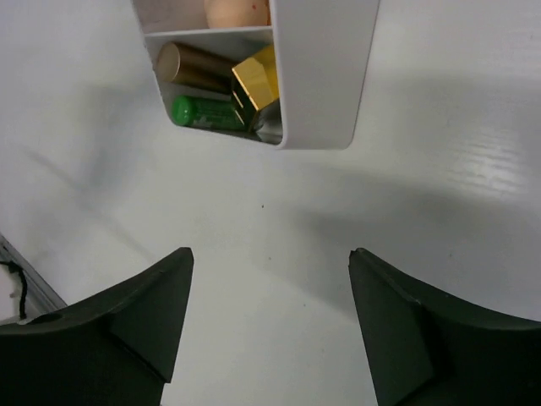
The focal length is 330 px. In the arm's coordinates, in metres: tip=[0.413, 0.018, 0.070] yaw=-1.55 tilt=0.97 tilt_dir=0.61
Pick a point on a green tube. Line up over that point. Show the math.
Green tube: pixel (192, 112)
Going straight down, the gripper lands at: (352, 230)
Offset right in the image: about -0.070 m
Offset up in the image: about 0.072 m
Image right, in the arm's axes = (cos(yaw), sin(yaw)) = (cos(-1.55), sin(-1.55)) = (0.021, -1.000)
Image up, in the arm's axes = (-sin(yaw), cos(yaw)) = (1.000, 0.021)
Move = offset right * image right + offset up * image up = -0.070 * (0.021, -1.000) + 0.072 * (1.000, 0.021) = (0.071, 0.072) m
Target = tip + move = (0.413, 0.018) + (0.071, 0.072) = (0.484, 0.090) m
Length of the move = sqrt(0.071^2 + 0.072^2) = 0.101 m
Lined up before moving (within 0.02 m)? 0.101 >= 0.02, so no
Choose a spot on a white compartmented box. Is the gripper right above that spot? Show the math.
White compartmented box: pixel (322, 37)
Going straight down, the gripper lands at: (352, 230)
Offset right in the image: about 0.011 m (measured in the arm's xy plane; from this camera angle, the point appears left of the landing spot)
Offset up in the image: about 0.098 m
Image right, in the arm's axes = (cos(yaw), sin(yaw)) = (cos(-1.55), sin(-1.55)) = (0.021, -1.000)
Image up, in the arm's axes = (-sin(yaw), cos(yaw)) = (1.000, 0.021)
Move = offset right * image right + offset up * image up = 0.011 * (0.021, -1.000) + 0.098 * (1.000, 0.021) = (0.098, -0.009) m
Target = tip + move = (0.413, 0.018) + (0.098, -0.009) = (0.511, 0.009) m
Length of the move = sqrt(0.098^2 + (-0.009)^2) = 0.098 m
Lined up (within 0.02 m)? 0.098 >= 0.02, so no
